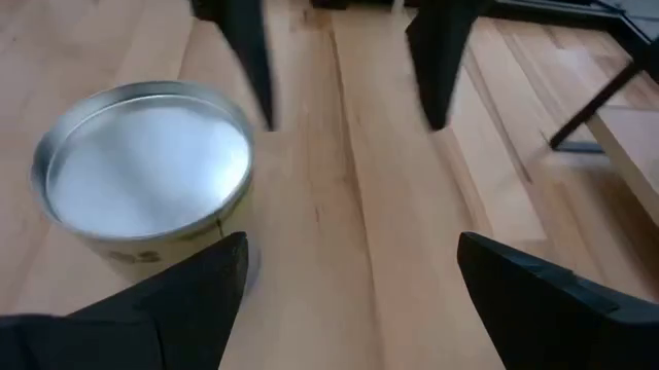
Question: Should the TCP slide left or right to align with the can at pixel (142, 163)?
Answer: Left, that's it.

